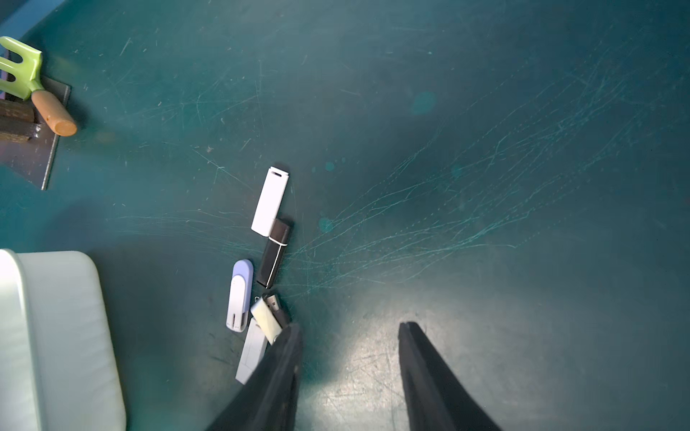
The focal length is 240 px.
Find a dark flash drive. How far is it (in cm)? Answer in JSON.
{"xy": [276, 244], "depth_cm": 21.3}
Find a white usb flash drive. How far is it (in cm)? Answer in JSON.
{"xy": [276, 177], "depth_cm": 21.9}
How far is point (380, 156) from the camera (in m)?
0.195
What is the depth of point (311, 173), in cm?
21.3
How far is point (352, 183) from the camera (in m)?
0.201
